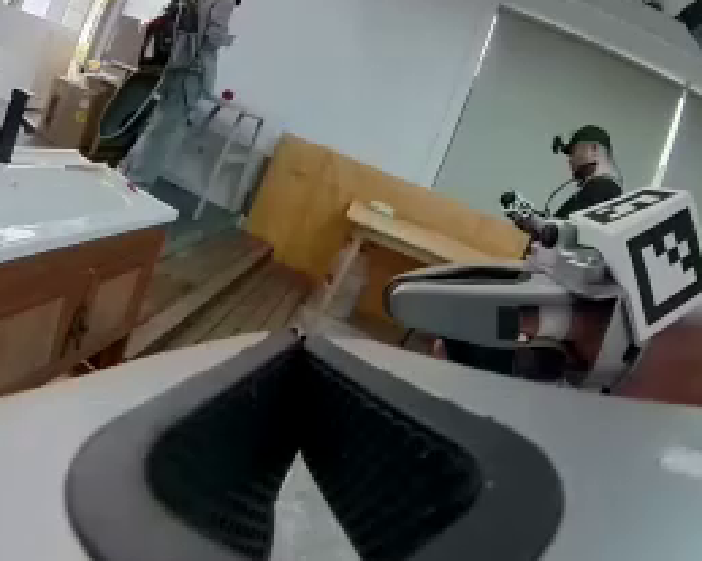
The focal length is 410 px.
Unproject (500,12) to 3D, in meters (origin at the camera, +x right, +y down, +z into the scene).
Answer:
(1.249, -1.996, 2.658)

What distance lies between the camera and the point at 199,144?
2855 mm

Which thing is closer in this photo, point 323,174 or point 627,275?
point 627,275

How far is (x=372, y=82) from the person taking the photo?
2.819 m

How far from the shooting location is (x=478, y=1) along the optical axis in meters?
2.594

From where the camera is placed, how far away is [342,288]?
110.84 inches

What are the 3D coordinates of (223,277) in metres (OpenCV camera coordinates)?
(-0.695, 0.005, 2.228)

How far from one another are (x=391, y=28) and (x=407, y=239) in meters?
1.659

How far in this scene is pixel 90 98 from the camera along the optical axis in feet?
7.649

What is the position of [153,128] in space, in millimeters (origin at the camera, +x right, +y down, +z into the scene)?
(-1121, -810, 2017)

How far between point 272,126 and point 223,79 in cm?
55.9

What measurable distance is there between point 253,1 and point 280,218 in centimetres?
178.4

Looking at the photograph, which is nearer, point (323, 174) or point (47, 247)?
point (47, 247)

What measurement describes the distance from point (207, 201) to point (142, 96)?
1.097 metres

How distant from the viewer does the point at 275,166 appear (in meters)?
2.974

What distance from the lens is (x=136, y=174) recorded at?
2.157 metres

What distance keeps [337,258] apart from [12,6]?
3268mm

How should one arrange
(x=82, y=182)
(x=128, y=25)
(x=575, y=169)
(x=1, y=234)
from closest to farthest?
1. (x=1, y=234)
2. (x=82, y=182)
3. (x=575, y=169)
4. (x=128, y=25)

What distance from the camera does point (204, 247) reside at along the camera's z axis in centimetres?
241.2

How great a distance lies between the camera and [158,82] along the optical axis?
1.811m

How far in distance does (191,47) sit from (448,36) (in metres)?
1.960

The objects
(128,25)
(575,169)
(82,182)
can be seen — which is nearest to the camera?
(82,182)
